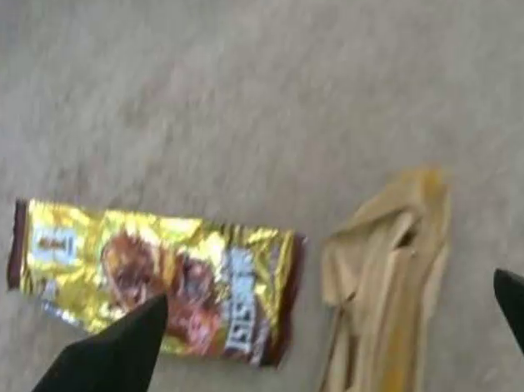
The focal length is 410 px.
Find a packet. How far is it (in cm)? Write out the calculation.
Pixel: (92, 263)
Edges: (9, 262), (293, 301)
Size in the image = √((293 - 9)² + (301 - 262)²) = 287 px
Actual size ≈ 20.7 cm
Distance = focal length × actual size / size in the image = 410 × 20.7 / 287 = 29.6 cm
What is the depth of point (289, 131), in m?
0.320
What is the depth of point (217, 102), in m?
0.335
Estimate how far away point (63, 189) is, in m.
0.326
